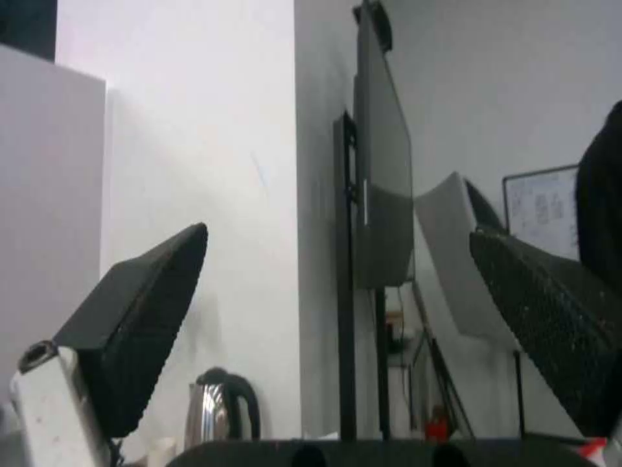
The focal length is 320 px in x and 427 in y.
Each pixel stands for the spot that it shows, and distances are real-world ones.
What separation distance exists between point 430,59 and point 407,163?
2.21 m

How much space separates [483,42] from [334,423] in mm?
2980

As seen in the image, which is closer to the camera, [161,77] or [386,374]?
[161,77]

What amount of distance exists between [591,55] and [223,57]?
9.770 feet

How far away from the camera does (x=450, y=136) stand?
297.0 centimetres

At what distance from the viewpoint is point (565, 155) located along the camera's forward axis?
2527 mm

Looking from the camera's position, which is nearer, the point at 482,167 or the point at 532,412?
the point at 532,412

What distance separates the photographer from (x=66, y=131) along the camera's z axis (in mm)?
1074

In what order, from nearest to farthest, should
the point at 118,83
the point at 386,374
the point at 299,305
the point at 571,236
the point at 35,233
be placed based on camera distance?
1. the point at 299,305
2. the point at 35,233
3. the point at 118,83
4. the point at 386,374
5. the point at 571,236

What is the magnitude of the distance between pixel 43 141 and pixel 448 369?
2.88 m

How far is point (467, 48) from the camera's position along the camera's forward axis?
9.664ft

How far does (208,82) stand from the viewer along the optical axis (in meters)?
1.00

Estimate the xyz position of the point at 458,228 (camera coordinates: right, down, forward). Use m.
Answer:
(0.719, -0.015, 1.557)

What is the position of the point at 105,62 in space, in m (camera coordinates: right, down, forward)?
(-0.803, -0.493, 1.207)

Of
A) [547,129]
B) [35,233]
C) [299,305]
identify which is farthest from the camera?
[547,129]

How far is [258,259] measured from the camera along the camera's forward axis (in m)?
0.91

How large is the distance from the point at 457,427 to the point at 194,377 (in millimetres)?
2265

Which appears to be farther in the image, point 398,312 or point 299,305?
point 398,312

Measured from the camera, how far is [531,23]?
2700 millimetres

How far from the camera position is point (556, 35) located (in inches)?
102.65

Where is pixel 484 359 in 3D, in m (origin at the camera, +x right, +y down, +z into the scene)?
(1.423, 0.784, 2.597)

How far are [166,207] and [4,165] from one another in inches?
18.41

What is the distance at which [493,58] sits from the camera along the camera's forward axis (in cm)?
282.8
